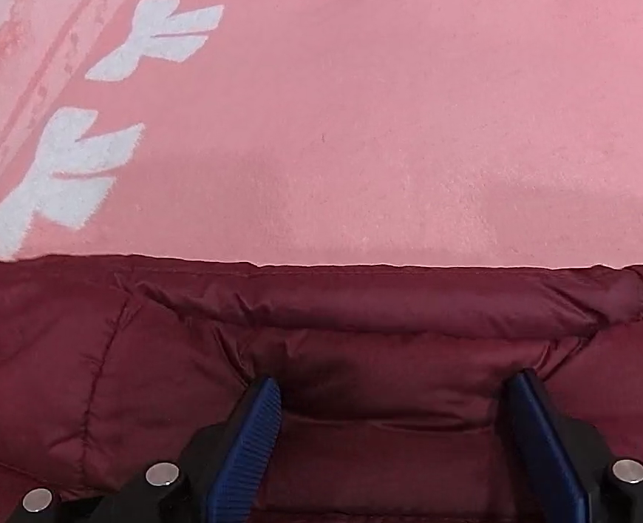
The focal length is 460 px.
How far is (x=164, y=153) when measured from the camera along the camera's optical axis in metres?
0.239

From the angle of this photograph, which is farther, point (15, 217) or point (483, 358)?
point (15, 217)

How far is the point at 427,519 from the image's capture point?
0.094 meters

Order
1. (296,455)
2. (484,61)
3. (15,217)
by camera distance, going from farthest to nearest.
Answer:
(484,61), (15,217), (296,455)

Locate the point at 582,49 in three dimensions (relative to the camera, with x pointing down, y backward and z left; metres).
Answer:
(-0.154, -0.262, -0.180)

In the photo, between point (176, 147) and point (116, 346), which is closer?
point (116, 346)

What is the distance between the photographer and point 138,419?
11.5cm

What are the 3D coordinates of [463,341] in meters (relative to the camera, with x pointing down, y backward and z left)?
(0.021, -0.116, -0.037)

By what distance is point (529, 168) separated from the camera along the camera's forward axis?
207mm

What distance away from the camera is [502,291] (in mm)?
120

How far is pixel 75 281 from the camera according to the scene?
14.6 centimetres

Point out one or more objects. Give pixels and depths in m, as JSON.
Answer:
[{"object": "pink blanket", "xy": [393, 105], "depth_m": 0.243}, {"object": "maroon puffer jacket", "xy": [363, 333], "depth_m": 0.122}]

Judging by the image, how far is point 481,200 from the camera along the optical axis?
198 mm

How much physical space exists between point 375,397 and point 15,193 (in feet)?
0.812

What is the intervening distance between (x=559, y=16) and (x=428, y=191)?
0.724ft

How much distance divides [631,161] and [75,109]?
352 millimetres

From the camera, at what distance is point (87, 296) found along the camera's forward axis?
140mm

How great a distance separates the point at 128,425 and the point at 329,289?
6.9cm
